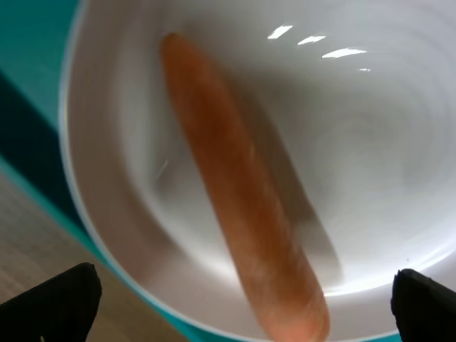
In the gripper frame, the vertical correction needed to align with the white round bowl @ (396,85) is 5.2 centimeters up.
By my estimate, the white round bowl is 10.6 centimeters from the camera.
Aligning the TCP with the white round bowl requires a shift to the right.
